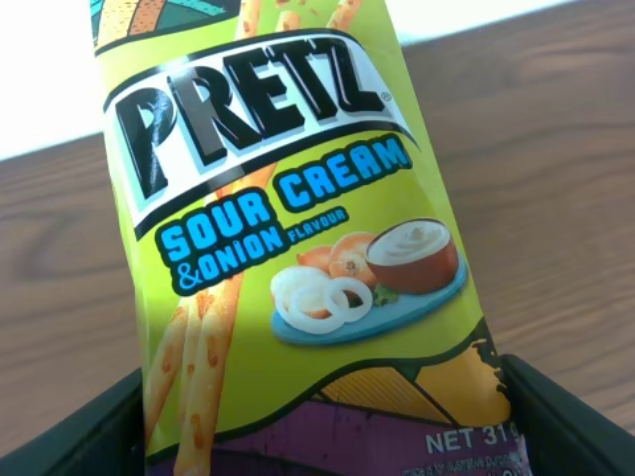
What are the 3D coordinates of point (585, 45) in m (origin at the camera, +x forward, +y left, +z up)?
(0.326, -0.208, 0.149)

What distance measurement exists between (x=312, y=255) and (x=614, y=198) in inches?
11.08

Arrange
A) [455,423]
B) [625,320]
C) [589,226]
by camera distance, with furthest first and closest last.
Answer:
[589,226] → [625,320] → [455,423]

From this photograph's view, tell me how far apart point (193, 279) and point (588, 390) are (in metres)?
0.250

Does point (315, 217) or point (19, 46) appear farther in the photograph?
point (19, 46)

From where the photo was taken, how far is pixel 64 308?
280 mm

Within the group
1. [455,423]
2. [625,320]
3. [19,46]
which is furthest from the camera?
[19,46]

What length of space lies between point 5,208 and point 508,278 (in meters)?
0.350

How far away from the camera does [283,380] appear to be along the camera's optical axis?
75 mm

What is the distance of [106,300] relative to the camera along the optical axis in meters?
0.279

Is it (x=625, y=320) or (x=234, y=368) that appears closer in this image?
(x=234, y=368)

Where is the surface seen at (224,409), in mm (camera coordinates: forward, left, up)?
(74, 16, -29)

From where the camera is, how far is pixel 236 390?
7.4 cm

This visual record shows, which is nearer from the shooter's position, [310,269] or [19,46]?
[310,269]

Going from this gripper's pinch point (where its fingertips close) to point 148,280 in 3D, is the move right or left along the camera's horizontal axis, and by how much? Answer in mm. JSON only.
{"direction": "left", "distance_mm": 33}

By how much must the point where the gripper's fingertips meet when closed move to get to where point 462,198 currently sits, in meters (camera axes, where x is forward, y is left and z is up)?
(0.192, -0.096, 0.061)

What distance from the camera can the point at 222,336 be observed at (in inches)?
3.01

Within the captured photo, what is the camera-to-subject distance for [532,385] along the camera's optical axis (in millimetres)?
74

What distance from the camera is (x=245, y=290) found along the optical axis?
3.09 inches

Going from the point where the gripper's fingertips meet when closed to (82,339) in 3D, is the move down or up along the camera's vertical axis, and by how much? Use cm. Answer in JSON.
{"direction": "down", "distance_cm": 2.9}

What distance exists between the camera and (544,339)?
0.823 ft

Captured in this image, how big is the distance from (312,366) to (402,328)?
0.057 ft

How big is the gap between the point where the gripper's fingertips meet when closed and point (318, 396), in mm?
22

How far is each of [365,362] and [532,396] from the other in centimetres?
2.9

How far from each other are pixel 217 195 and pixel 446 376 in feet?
0.176

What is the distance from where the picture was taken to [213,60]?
0.302 ft

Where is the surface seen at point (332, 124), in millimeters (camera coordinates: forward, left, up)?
(89, -3, 23)
